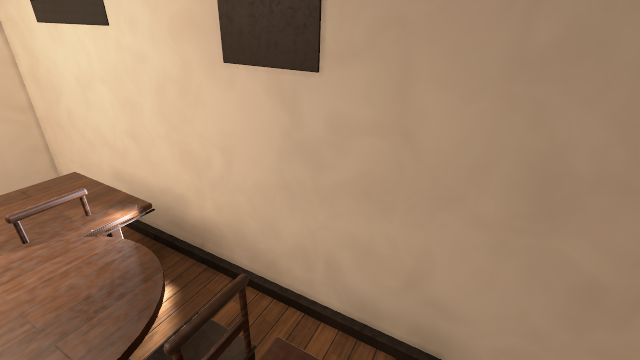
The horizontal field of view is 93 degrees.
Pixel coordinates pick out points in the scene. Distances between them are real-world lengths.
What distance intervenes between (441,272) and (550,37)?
3.846ft

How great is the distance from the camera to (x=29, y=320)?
127.9 centimetres

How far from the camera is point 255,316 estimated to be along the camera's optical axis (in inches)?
87.65

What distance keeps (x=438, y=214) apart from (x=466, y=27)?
33.30 inches

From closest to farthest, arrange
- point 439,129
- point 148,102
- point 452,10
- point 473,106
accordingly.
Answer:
point 452,10 < point 473,106 < point 439,129 < point 148,102

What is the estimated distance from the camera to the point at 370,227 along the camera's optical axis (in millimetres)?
1767

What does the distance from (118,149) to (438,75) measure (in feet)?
9.133

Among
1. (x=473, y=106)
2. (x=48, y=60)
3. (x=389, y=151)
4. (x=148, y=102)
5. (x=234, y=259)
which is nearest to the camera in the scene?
(x=473, y=106)

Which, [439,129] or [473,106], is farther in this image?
[439,129]

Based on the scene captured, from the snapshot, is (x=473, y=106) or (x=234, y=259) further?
(x=234, y=259)

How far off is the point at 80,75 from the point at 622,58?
11.497 ft

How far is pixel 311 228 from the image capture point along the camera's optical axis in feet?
6.547

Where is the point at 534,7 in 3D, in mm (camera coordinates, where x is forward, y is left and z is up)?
(1073, -757, 609)

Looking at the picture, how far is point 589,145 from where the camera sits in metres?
1.145

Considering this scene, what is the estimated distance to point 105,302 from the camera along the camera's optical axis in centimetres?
137.4

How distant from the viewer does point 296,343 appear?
204.6 cm

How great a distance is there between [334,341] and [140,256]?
4.395 ft

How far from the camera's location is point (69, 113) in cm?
296.6

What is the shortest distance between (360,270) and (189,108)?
1.597m

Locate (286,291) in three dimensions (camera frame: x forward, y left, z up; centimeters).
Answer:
(233.2, 25.7, -85.5)

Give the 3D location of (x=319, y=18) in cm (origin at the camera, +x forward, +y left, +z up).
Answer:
(144.1, 0.2, 76.6)

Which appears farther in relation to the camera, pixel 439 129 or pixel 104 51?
pixel 104 51

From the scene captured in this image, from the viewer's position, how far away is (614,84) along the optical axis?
3.444 ft
